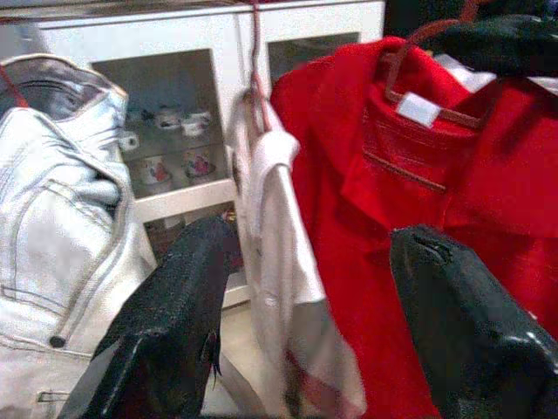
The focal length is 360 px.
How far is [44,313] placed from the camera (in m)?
0.204

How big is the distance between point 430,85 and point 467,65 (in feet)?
0.162

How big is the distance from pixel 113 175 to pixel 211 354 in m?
0.214

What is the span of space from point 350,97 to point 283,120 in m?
0.090

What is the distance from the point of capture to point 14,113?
0.239 meters

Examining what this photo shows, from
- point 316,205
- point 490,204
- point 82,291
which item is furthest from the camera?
point 316,205

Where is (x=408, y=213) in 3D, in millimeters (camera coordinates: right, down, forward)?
(113, 0, 320)

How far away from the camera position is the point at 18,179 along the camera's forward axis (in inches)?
8.34

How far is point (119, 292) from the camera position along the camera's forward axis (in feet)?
0.675

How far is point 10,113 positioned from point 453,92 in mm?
335

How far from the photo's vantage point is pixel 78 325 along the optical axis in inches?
7.90

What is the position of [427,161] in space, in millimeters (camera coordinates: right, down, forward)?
(123, -44, 299)

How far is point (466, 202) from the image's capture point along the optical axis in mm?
273

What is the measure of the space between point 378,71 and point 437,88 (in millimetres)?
52

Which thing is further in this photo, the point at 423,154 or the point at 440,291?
the point at 423,154

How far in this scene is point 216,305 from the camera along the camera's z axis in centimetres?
8.3

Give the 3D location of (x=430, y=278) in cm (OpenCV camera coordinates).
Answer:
(3.2, 1.4, 7.8)

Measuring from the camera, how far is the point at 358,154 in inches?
12.75

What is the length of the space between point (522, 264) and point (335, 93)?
0.670 feet

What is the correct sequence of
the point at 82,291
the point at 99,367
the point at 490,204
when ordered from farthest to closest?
the point at 490,204
the point at 82,291
the point at 99,367

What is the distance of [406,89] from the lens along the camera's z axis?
31.0 centimetres

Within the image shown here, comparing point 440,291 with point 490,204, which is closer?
point 440,291

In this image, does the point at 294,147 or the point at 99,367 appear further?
the point at 294,147
